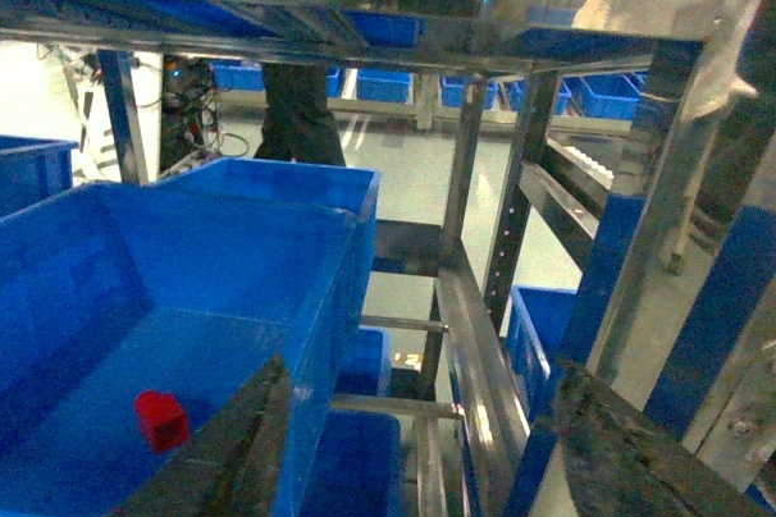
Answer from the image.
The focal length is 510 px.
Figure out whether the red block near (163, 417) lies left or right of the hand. Left.
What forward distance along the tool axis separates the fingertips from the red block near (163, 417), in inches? 9.4 in.
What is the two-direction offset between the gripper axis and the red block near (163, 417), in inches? Left 7.7 in; down 10.9 in.
